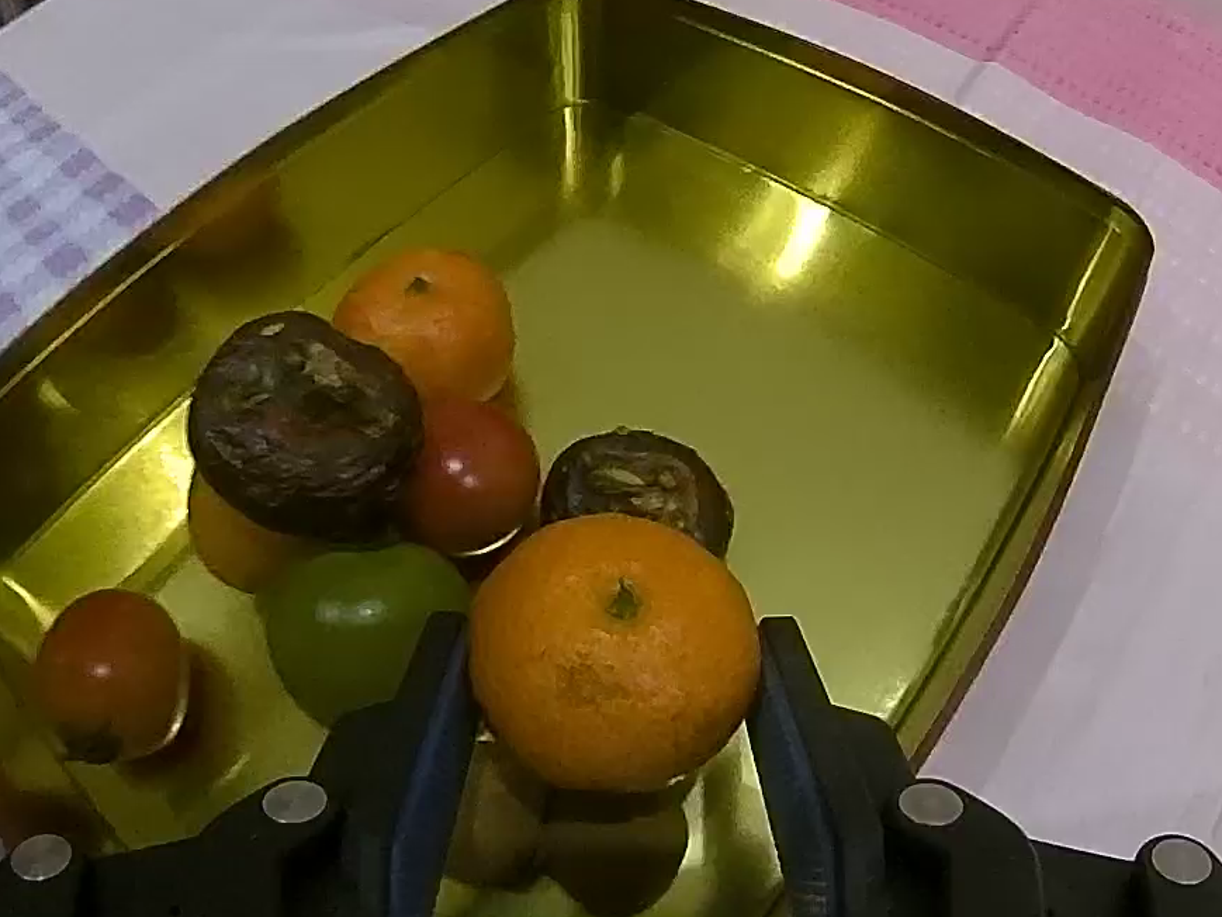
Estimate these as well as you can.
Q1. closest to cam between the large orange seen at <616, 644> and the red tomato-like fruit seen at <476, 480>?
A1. The large orange.

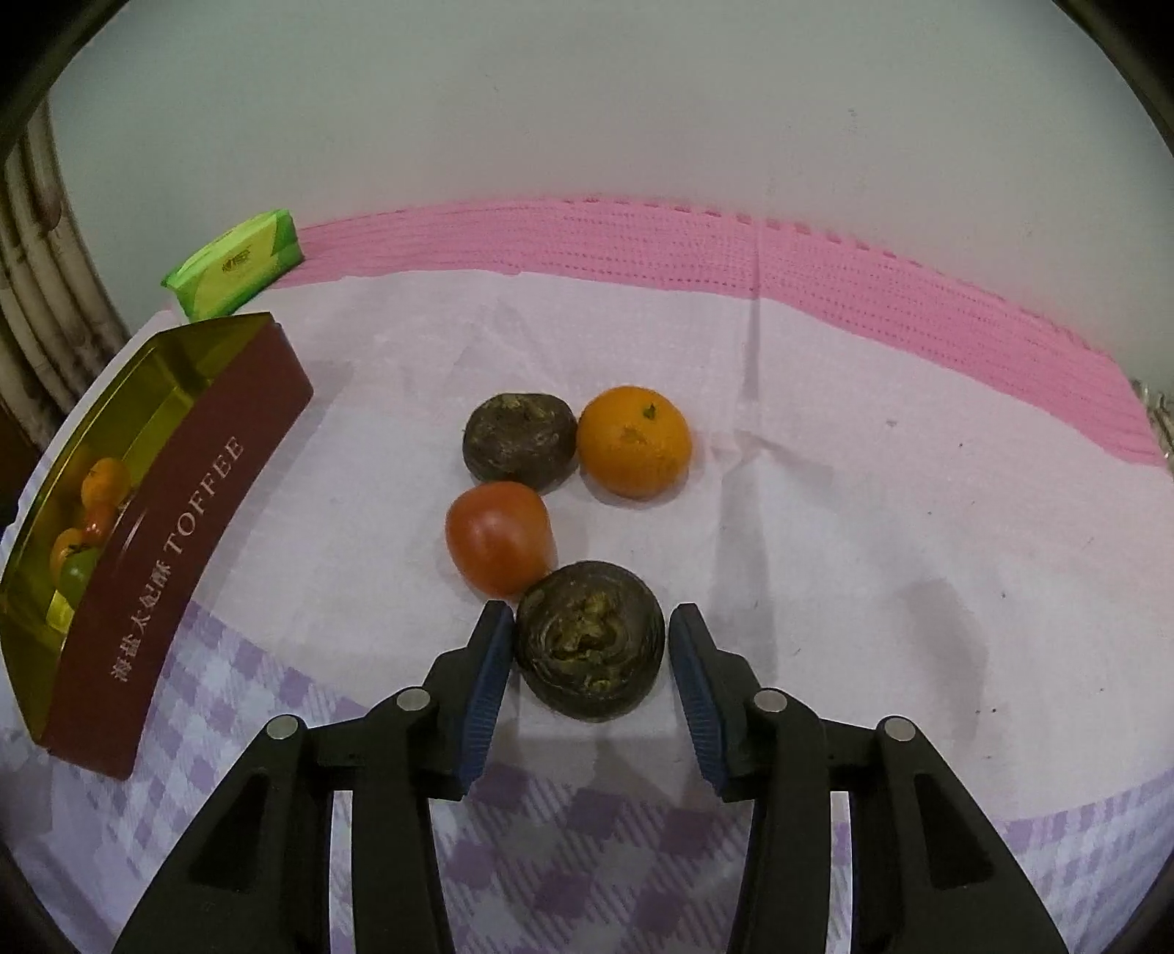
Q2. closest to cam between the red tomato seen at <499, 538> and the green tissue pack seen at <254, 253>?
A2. The red tomato.

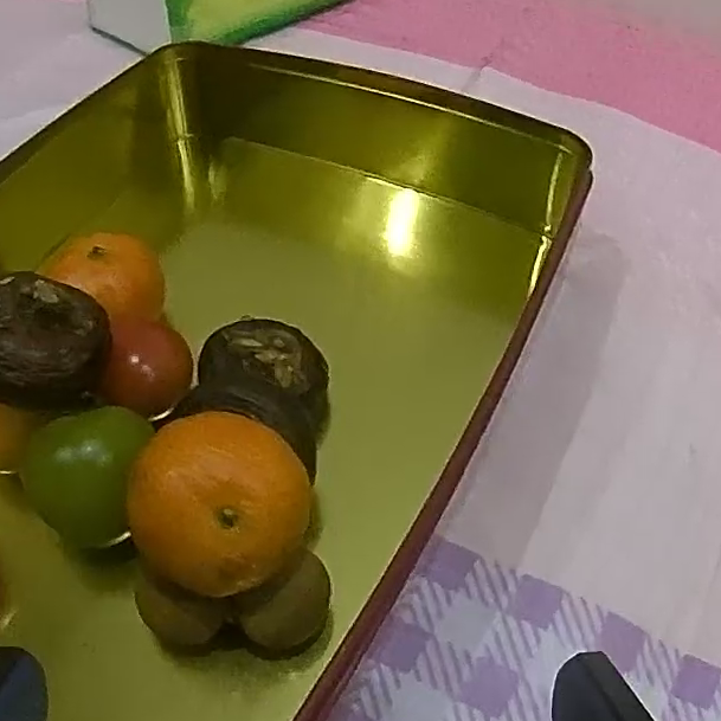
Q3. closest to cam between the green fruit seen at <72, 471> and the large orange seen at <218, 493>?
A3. The large orange.

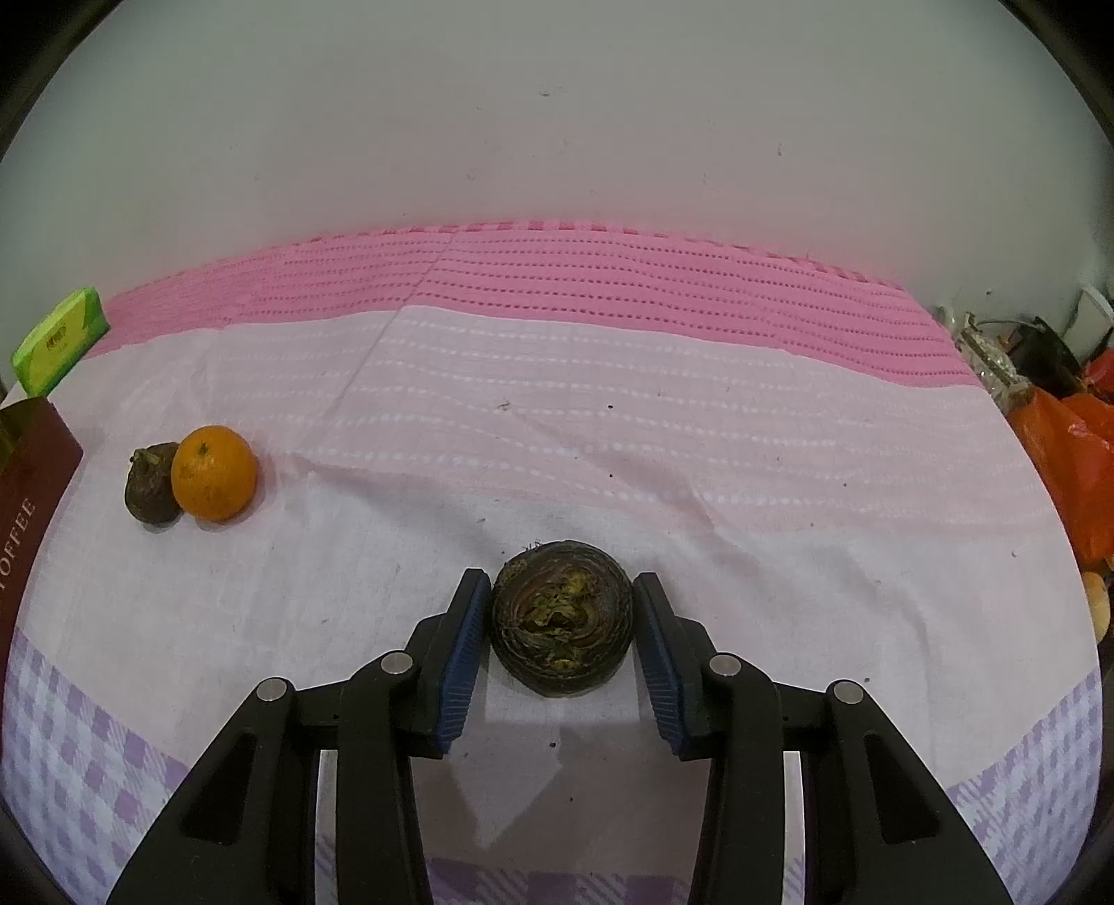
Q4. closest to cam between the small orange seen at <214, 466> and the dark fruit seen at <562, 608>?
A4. The dark fruit.

